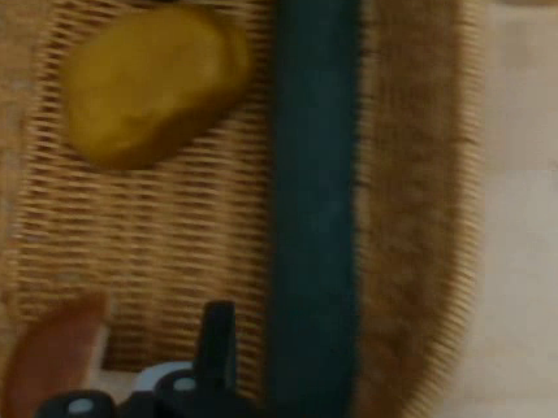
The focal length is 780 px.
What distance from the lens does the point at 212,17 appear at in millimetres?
342

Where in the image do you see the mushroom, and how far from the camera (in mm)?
(53, 357), 297 mm

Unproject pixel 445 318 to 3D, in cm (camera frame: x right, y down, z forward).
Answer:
(5.6, 3.7, 26.5)

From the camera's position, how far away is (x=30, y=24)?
0.39m

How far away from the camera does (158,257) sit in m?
0.36

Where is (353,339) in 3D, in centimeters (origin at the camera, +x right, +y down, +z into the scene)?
(2.7, 4.8, 28.9)

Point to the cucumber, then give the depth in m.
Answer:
(311,179), 0.306 m

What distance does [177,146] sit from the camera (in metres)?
0.36

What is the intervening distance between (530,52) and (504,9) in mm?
24

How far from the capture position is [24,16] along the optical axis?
382mm

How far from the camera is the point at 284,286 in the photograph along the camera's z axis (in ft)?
0.97

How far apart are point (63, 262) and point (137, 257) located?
3.5cm

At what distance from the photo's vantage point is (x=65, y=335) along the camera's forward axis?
30.0 centimetres

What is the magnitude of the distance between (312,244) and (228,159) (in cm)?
8.5

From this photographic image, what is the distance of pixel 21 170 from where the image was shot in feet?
1.23

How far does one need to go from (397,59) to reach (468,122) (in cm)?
6.9
